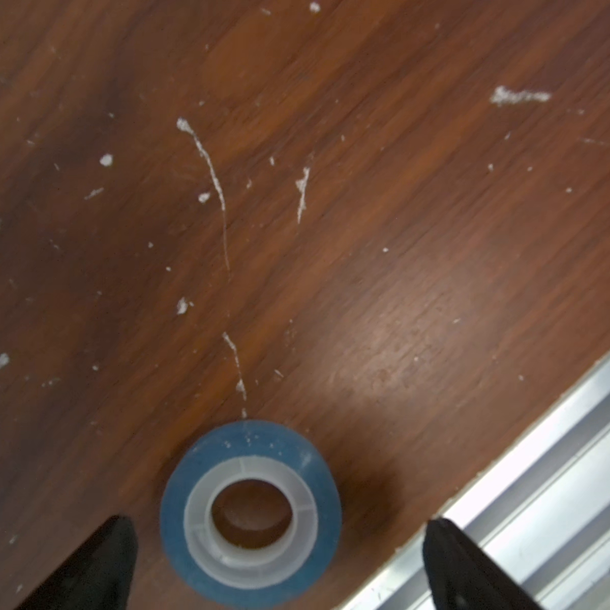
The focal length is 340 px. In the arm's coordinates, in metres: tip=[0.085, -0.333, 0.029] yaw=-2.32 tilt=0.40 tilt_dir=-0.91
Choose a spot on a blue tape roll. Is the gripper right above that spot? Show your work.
Blue tape roll: pixel (250, 511)
Going straight down, the gripper lands at: (279, 495)
Offset right in the picture: about -0.009 m
Offset up in the picture: about -0.005 m
Picture right, in the arm's axes = (cos(yaw), sin(yaw)) = (cos(-2.32), sin(-2.32)) = (-0.681, -0.732)
Picture up, in the arm's axes = (-sin(yaw), cos(yaw)) = (0.732, -0.681)
Move = offset right * picture right + offset up * picture up = -0.009 * (-0.681, -0.732) + (-0.005) * (0.732, -0.681) = (0.002, 0.010) m
Goal = tip + move = (0.085, -0.333) + (0.002, 0.010) = (0.087, -0.323) m
Distance to move = sqrt(0.002^2 + 0.010^2) = 0.010 m
Lined up (within 0.02 m)? 0.010 < 0.02, so yes
